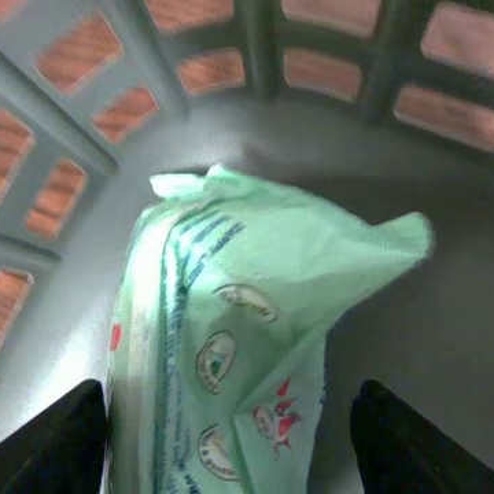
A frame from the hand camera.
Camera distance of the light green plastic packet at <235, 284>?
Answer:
~86 mm.
